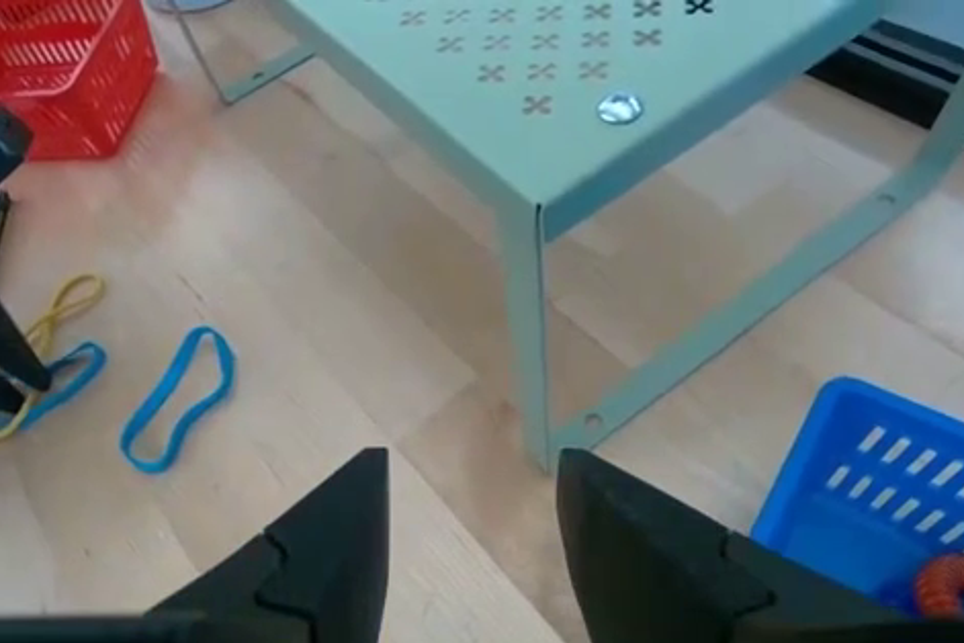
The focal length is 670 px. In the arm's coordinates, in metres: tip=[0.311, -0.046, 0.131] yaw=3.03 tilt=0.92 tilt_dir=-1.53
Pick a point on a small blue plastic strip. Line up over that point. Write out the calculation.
Small blue plastic strip: pixel (164, 390)
Spot straight below the gripper: (529, 632)
Error right in the image ≈ -0.157 m
Error up in the image ≈ 0.110 m
Image right, in the arm's axes = (cos(yaw), sin(yaw)) = (cos(3.03), sin(3.03)) = (-0.994, 0.111)
Image up, in the arm's axes = (-sin(yaw), cos(yaw)) = (-0.111, -0.994)
Move = error right × image right + error up × image up = -0.157 × (-0.994, 0.111) + 0.110 × (-0.111, -0.994) = (0.144, -0.127) m
New position = tip + move = (0.311, -0.046) + (0.144, -0.127) = (0.455, -0.173) m
Distance to move = √(0.144² + (-0.127)²) = 0.192 m
Already lined up (within 0.02 m)? 0.192 ≥ 0.02, so no
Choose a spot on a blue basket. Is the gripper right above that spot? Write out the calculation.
Blue basket: pixel (901, 490)
Spot straight below the gripper: (529, 632)
Error right in the image ≈ 0.122 m
Error up in the image ≈ 0.035 m
Image right, in the arm's axes = (cos(yaw), sin(yaw)) = (cos(3.03), sin(3.03)) = (-0.994, 0.111)
Image up, in the arm's axes = (-sin(yaw), cos(yaw)) = (-0.111, -0.994)
Move = error right × image right + error up × image up = 0.122 × (-0.994, 0.111) + 0.035 × (-0.111, -0.994) = (-0.125, -0.021) m
New position = tip + move = (0.311, -0.046) + (-0.125, -0.021) = (0.186, -0.067) m
Distance to move = √((-0.125)² + (-0.021)²) = 0.127 m
Lined up (within 0.02 m)? 0.127 ≥ 0.02, so no
